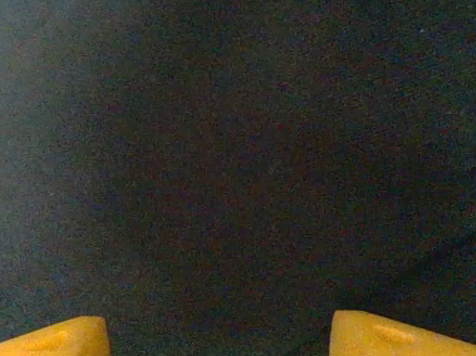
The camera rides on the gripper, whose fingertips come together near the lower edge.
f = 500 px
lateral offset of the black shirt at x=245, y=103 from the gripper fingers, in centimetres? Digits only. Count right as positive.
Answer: 0.6
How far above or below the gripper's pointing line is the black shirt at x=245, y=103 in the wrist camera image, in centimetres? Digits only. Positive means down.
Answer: -3.7
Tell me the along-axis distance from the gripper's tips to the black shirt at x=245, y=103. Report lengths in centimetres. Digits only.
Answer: 2.7
